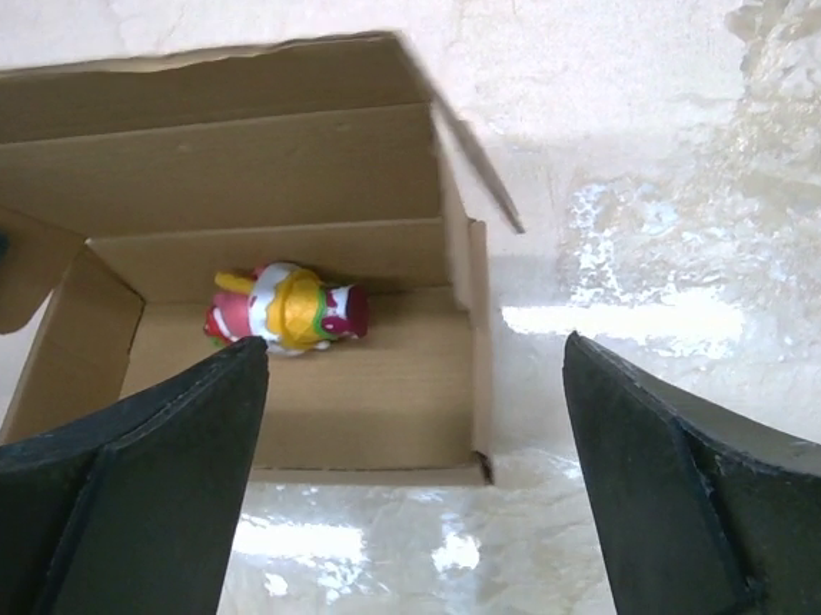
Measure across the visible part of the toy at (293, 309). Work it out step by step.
True span ≈ 6.9 cm
Edge pixels: (213, 298), (366, 320)
Span in the image = √((366 - 213)² + (320 - 298)²) = 155 px
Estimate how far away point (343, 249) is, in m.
0.23
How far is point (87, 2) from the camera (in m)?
0.34
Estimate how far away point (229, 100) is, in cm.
14.5
